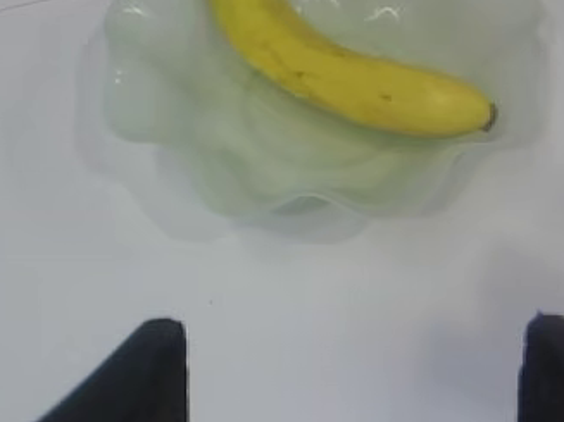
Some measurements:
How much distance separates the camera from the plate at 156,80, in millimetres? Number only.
431

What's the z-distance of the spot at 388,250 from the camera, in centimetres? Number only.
40.4

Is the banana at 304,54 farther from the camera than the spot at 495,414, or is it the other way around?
banana at 304,54

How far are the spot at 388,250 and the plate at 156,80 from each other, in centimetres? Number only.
14.5

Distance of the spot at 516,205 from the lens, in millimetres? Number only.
408

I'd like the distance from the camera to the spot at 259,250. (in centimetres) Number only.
41.3

